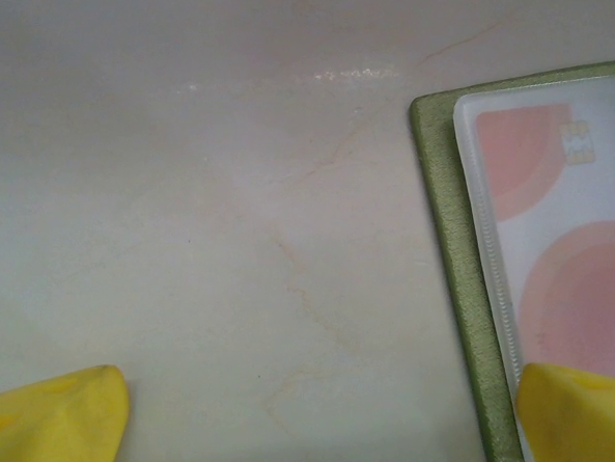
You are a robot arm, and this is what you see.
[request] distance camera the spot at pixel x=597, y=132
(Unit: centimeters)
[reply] 11.8 centimeters.
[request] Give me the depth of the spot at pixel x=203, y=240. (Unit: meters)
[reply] 0.109 meters.
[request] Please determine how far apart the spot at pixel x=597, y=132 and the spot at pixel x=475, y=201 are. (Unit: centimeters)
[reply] 4.4 centimeters.
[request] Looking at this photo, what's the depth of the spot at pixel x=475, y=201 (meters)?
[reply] 0.112 meters.
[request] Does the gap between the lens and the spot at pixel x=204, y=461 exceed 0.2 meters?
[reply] No.
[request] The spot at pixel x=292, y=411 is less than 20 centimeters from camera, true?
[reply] Yes.
